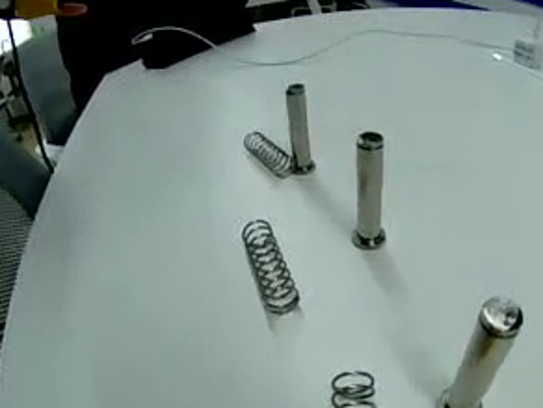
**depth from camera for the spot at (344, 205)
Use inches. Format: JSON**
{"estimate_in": 8.7}

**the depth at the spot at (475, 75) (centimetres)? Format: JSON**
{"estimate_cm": 40.0}

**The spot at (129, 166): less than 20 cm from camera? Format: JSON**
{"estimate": false}

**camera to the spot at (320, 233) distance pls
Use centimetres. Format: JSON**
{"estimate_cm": 20.5}

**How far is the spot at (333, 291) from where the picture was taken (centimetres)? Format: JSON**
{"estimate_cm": 17.1}

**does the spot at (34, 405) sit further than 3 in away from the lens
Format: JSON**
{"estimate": true}

